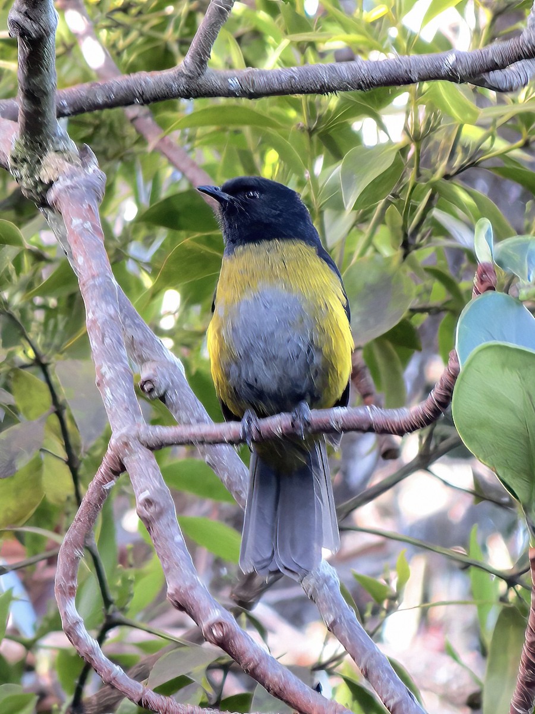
depth reading for the bird: 52 cm
closer: pixel 287,236 or pixel 20,498: Pixel 20,498
distance camera to pixel 291,382: 52 cm
pixel 442,439 distance from lens: 52 cm
distance the bird at 280,365 to pixel 20,498: 12 cm
